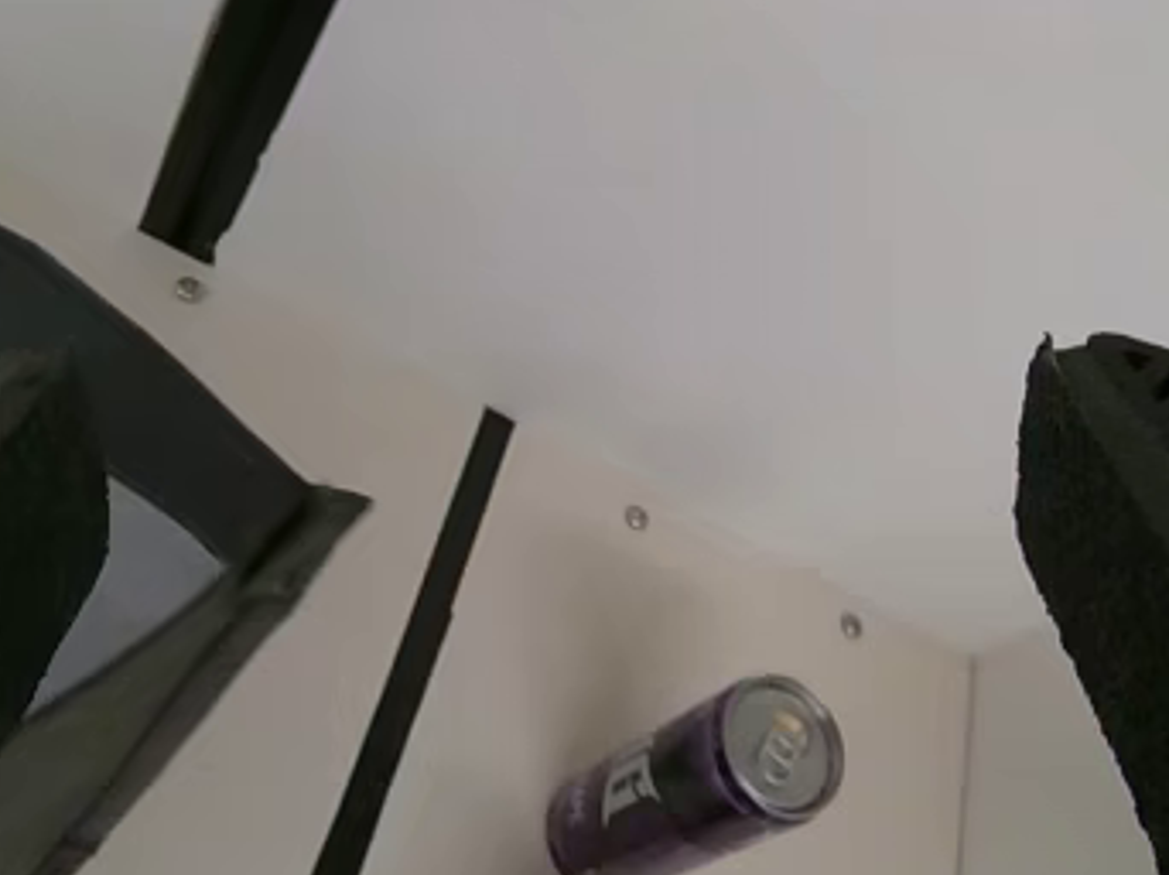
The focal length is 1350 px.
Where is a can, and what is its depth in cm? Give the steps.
Location: (750, 763)
Endpoints: (662, 728), (725, 853)
Apparent size = √((725 − 662)² + (853 − 728)²) = 140 px
Physical size ≈ 5.3 cm
Depth = focal length × physical size ÷ apparent size = 1350 × 5.3 ÷ 140 = 51.1 cm
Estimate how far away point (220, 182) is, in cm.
62.4
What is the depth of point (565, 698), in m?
0.642
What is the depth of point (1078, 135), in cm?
50.7
